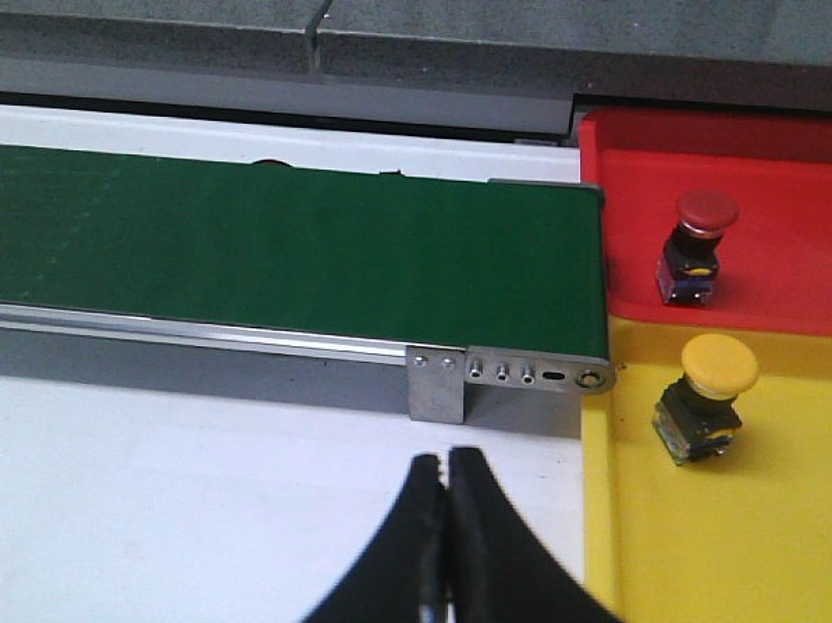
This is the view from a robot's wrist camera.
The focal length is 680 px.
Relative to the gripper's fingertips, the yellow tray at (x=752, y=586) is positioned 153 millimetres right, 178 millimetres down and 182 millimetres forward.
Lining my fingers up with the red button at (x=699, y=246) takes a sideways move of 161 millimetres right.
The approach depth from the fingertips to the red button at (x=699, y=246) is about 335 millimetres.
The depth of the yellow button at (x=710, y=391) is 347 millimetres.
The horizontal offset in the image from the tool tip to the yellow button at (x=710, y=391) is 131 millimetres right.
